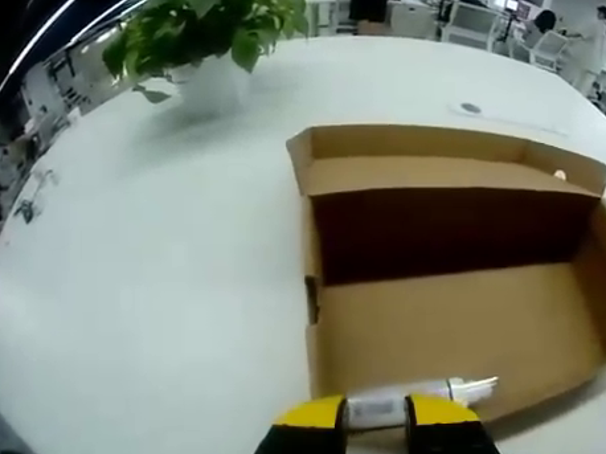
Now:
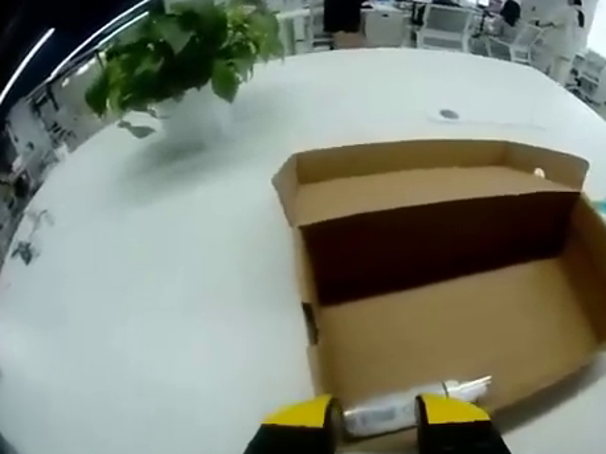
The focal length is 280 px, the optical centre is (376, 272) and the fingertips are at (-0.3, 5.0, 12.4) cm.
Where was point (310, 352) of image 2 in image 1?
[309, 332]
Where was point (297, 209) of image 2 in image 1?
[309, 179]
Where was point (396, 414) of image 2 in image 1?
[393, 408]
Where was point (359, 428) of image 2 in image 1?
[353, 419]
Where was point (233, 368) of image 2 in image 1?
[229, 343]
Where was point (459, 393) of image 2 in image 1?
[463, 392]
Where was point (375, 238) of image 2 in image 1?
[388, 218]
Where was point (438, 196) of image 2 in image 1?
[455, 182]
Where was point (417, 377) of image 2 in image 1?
[419, 371]
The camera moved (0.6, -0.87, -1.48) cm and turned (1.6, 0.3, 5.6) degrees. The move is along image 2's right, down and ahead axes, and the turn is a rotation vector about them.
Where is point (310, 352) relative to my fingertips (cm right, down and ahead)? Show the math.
In image 1: (309, 332)
Lens distortion: small
With the camera's turn undone = (309, 332) rotated by (-1.6, -0.3, -5.6) degrees = (314, 347)
Parallax in y = 347 − 352 = -5 px, too small to triangulate
Estimated depth ≈ 15.0 cm
Right of the camera ≈ -3.7 cm
Down from the camera ≈ 4.5 cm
From the fingertips = (right, down, depth) − fingertips = (-3.7, 4.5, 15.0) − (-0.3, 5.0, 12.4) = (-3.4, -0.5, 2.6) cm
Would closing now pinch that exact spot? no
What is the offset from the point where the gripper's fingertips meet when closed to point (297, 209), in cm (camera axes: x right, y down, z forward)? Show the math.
In image 1: (309, 179)
Lens distortion: too large to triangulate
Estimated depth ≈ 22.8 cm
Right of the camera ≈ -6.8 cm
Down from the camera ≈ -5.3 cm
From the fingertips = (right, down, depth) − fingertips = (-6.8, -5.3, 22.8) − (-0.3, 5.0, 12.4) = (-6.5, -10.3, 10.4) cm
Would closing now pinch that exact spot? no
